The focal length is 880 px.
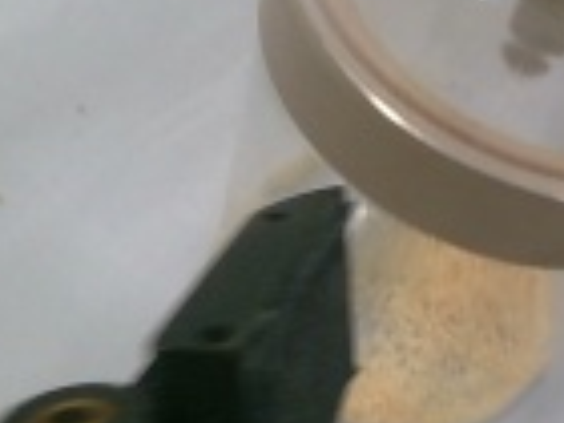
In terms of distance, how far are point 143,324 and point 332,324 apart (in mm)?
104

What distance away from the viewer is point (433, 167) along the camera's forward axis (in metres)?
0.109

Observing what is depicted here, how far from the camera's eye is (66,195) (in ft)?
0.674

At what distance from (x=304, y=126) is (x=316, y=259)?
0.037 meters

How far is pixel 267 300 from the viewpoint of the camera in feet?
0.264

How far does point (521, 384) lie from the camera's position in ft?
0.620

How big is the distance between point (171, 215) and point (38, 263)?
2.9 centimetres

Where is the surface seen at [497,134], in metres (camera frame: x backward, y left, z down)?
(-0.109, -0.027, -0.010)

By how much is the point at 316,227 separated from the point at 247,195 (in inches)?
4.33

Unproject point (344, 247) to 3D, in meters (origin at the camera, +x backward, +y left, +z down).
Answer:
(-0.101, -0.007, 0.004)

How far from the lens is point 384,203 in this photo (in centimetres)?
11.7

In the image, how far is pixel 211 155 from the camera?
217 millimetres

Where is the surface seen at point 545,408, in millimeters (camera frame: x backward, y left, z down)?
(-191, -59, 45)

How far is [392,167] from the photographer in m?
0.113

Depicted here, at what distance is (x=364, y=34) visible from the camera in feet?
0.378

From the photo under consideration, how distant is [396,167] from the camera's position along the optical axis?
0.367 feet

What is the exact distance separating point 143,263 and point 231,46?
69 millimetres
